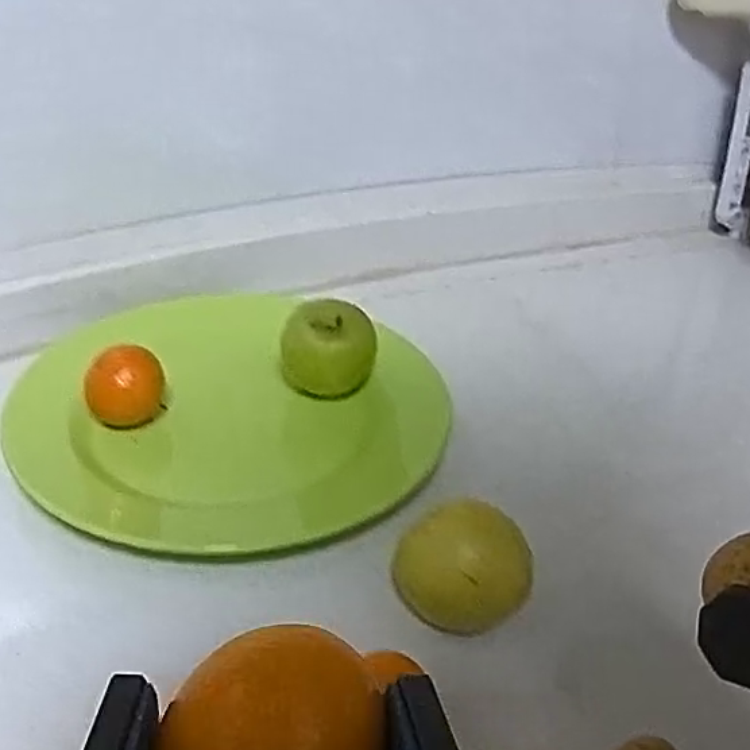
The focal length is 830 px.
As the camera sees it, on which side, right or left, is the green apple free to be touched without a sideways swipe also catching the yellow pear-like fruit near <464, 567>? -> Left
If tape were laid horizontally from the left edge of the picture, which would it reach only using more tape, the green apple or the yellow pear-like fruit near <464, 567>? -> The yellow pear-like fruit
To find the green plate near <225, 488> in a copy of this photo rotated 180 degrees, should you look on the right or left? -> Right
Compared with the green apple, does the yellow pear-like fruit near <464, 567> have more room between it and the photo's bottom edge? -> No
